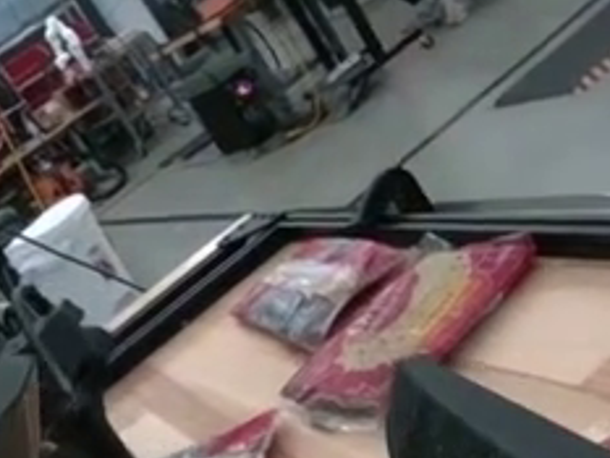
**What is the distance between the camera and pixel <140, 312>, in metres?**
About 0.879 metres.

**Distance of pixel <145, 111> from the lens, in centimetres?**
It's roughly 551.2 centimetres from the lens.

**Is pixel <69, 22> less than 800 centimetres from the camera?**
Yes.

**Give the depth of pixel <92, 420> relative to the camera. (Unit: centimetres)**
About 52.2 centimetres.

